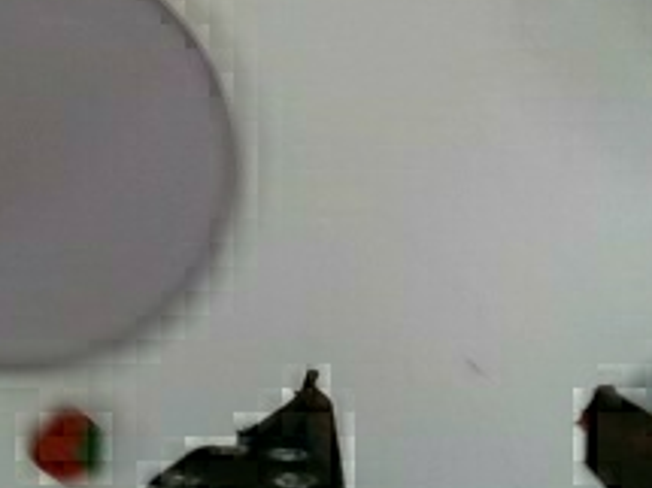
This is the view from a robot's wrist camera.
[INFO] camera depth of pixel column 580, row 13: 56 cm
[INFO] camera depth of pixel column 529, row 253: 55 cm
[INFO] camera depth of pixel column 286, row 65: 54 cm
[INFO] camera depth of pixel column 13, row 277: 53 cm
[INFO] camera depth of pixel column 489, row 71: 55 cm
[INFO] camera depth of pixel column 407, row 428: 54 cm
